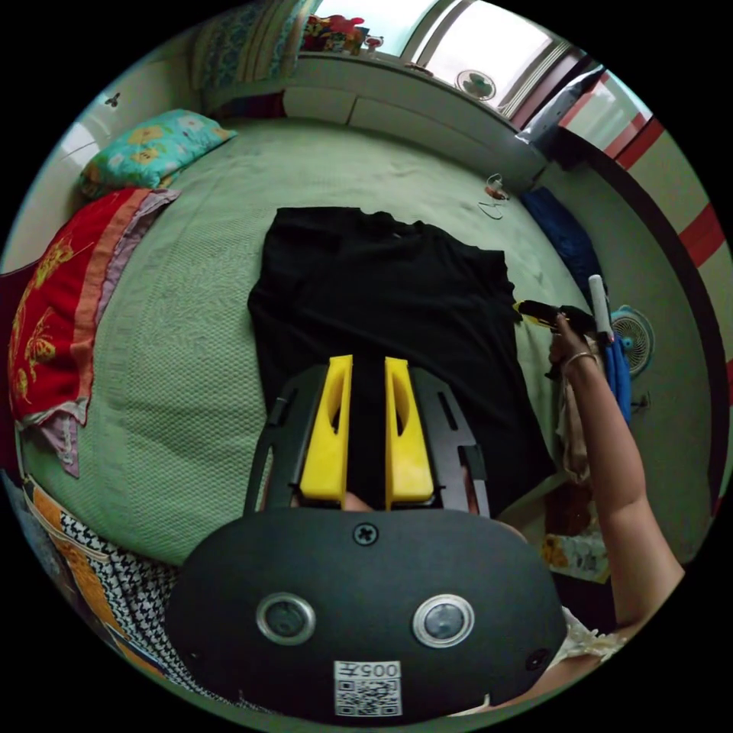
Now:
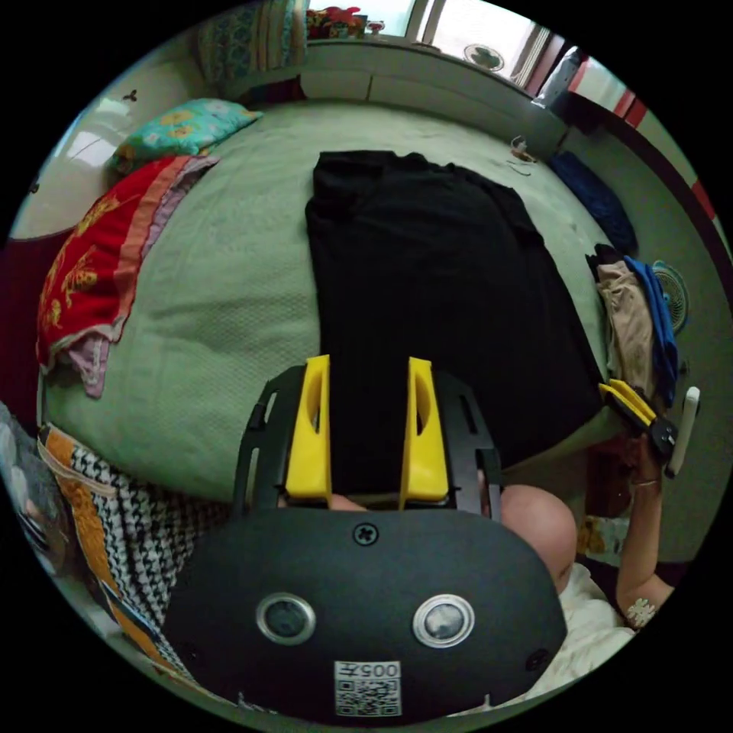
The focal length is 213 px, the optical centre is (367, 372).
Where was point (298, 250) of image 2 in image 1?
[246, 352]
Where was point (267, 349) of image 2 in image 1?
[225, 460]
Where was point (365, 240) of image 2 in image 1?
[315, 343]
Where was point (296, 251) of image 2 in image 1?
[244, 352]
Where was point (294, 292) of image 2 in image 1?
[245, 404]
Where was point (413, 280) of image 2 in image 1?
[361, 392]
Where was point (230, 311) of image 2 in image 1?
[186, 418]
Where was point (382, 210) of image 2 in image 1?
[336, 298]
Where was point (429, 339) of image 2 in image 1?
[374, 453]
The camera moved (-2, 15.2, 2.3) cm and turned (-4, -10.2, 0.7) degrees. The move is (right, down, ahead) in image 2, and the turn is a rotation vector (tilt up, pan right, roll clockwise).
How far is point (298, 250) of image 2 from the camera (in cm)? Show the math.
Match in image 1: (246, 352)
Lens distortion: too large to triangulate
Depth ≈ 31.2 cm
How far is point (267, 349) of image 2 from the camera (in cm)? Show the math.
Match in image 1: (225, 460)
Lens distortion: too large to triangulate
Depth ≈ 28.9 cm
